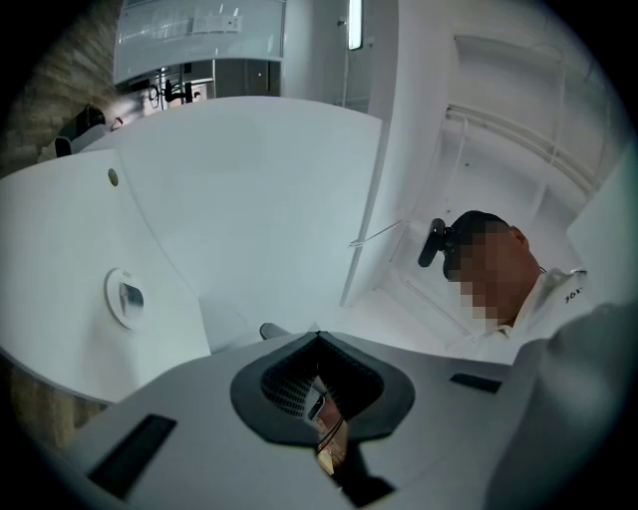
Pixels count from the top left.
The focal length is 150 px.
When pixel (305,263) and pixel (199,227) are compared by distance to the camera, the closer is pixel (199,227).
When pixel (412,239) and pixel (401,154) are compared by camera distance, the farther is pixel (412,239).
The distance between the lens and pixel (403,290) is 2.46 m.
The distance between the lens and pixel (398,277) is 2.47 m.
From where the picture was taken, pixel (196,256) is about 0.63 m away.
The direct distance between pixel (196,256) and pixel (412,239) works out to 2.55 m.
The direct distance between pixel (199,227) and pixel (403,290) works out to 2.88 m.
